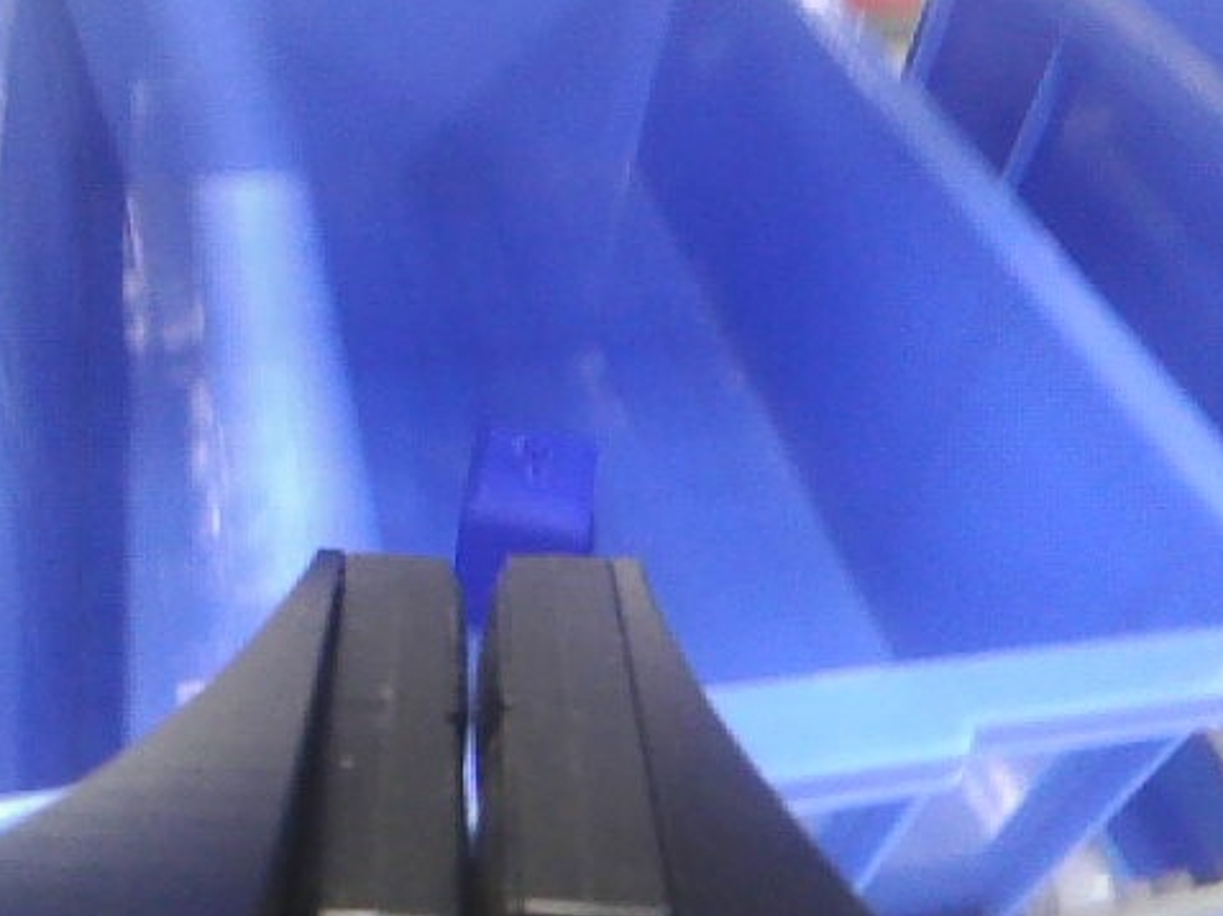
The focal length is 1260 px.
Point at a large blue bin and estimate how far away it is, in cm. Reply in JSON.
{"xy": [308, 200], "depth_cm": 67.1}
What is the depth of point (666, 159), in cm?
66.8
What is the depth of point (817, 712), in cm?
28.0
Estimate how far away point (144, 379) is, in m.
0.566
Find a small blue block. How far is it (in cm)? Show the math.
Position in the image: (530, 495)
Opposite edges: (461, 524), (591, 536)
Apparent size = sqrt((591 - 461)**2 + (536 - 524)**2) = 131 px
True size ~ 4.4 cm
Distance = focal length * true size / apparent size = 1260 * 4.4 / 131 = 42.3 cm
